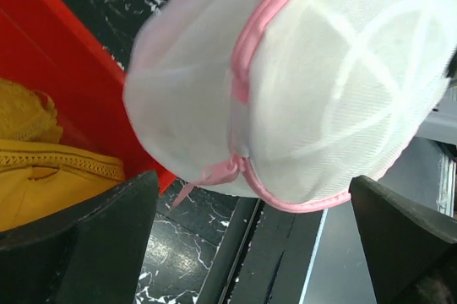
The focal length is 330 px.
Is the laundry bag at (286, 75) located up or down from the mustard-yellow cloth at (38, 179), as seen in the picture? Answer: up
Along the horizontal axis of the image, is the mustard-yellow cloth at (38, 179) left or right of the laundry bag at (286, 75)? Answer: left
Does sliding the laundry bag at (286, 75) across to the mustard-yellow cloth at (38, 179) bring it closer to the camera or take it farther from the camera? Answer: farther
